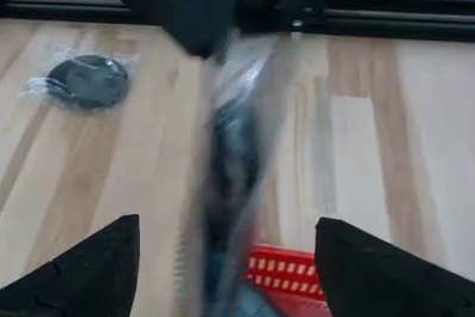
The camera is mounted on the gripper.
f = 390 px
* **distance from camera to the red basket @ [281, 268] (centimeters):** 28.2
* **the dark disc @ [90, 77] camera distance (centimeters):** 44.8
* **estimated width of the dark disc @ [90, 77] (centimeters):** 8.4
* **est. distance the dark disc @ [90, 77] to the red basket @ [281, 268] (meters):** 0.304
